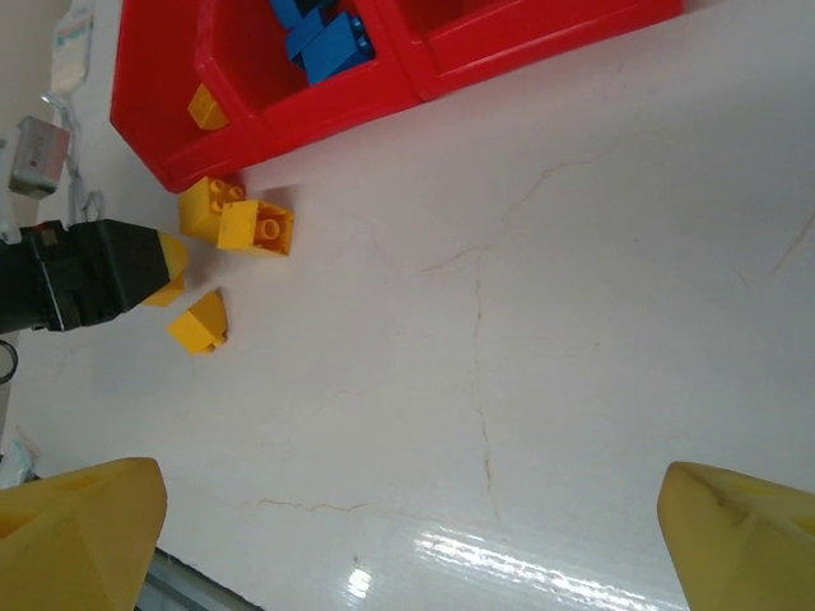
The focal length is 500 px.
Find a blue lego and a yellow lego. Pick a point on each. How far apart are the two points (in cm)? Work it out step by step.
Blue lego: pixel (340, 47), depth ≈ 28.8 cm
Yellow lego: pixel (199, 330), depth ≈ 35.9 cm
Offset across the image ≈ 20.1 cm
Depth offset = 35.9 − 28.8 = 7.1 cm
Distance = √(offset across the image² + depth offset²) = √(20.1² + 7.1²) = 21.3 cm
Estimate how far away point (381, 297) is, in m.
0.290
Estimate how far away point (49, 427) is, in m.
0.547
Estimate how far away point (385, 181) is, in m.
0.301
